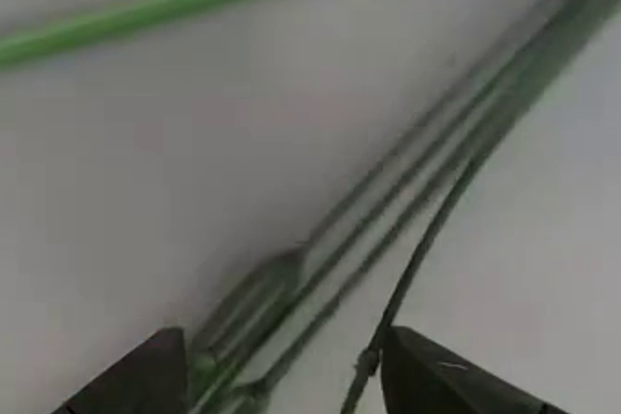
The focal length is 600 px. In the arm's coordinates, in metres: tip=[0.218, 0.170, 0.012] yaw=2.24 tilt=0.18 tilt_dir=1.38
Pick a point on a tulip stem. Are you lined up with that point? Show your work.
Tulip stem: pixel (98, 26)
Spot straight below the gripper: (266, 294)
Offset right in the image ≈ -0.030 m
Offset up in the image ≈ 0.054 m
Image right, in the arm's axes = (cos(yaw), sin(yaw)) = (cos(2.24), sin(2.24)) = (-0.620, 0.784)
Image up, in the arm's axes = (-sin(yaw), cos(yaw)) = (-0.784, -0.620)
Move = offset right · image right + offset up · image up = -0.030 · (-0.620, 0.784) + 0.054 · (-0.784, -0.620) = (-0.024, -0.057) m
Goal = tip + move = (0.218, 0.170) + (-0.024, -0.057) = (0.194, 0.113) m
Distance to move = √((-0.024)² + (-0.057)²) = 0.062 m
Lined up (within 0.02 m)? 0.062 ≥ 0.02, so no
